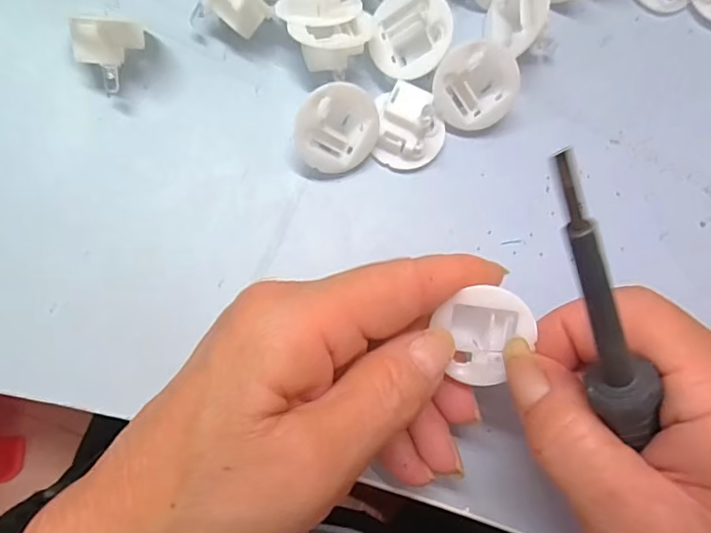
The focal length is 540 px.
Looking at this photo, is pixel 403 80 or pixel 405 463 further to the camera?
pixel 403 80

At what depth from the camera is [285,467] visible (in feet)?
0.402

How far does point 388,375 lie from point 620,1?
209 millimetres

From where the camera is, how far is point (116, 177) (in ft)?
0.677

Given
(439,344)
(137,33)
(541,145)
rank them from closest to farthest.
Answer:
(439,344) < (137,33) < (541,145)

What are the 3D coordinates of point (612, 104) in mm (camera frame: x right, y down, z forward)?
(112, -70, 239)

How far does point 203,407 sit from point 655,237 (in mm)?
200

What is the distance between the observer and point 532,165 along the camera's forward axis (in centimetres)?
23.0

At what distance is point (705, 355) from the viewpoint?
5.14 inches

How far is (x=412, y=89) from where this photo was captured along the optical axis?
211 millimetres

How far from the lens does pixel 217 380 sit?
0.433 feet

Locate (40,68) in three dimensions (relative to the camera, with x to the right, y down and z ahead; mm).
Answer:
(-118, -74, 209)

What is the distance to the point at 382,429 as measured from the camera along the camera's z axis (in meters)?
0.138

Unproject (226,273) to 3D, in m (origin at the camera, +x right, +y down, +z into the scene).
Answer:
(-0.049, 0.003, 0.205)

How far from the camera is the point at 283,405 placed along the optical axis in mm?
133

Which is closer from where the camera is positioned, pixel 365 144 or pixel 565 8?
pixel 365 144

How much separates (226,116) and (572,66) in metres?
0.149

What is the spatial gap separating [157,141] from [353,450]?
0.143m

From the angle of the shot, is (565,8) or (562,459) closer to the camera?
(562,459)

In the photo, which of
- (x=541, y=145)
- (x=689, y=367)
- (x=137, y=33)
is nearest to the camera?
(x=689, y=367)

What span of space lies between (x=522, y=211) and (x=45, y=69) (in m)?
0.194

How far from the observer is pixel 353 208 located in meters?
0.216

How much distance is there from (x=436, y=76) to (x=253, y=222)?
0.295 ft
